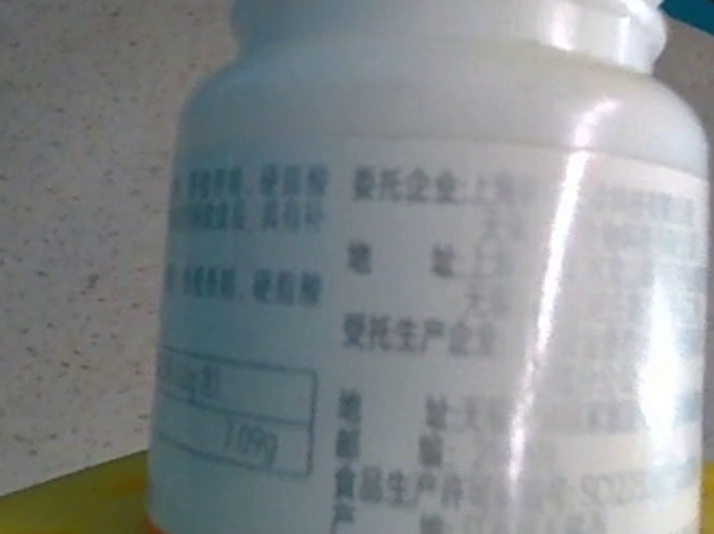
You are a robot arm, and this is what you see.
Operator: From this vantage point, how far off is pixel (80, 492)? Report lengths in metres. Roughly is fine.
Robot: 0.08
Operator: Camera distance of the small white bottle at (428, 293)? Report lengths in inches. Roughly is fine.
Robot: 2
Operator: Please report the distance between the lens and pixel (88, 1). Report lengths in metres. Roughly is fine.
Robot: 0.46
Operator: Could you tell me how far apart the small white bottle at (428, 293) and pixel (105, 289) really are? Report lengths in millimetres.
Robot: 318
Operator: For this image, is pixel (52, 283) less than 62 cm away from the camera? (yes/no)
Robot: Yes
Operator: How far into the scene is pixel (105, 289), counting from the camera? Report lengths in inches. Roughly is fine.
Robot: 14
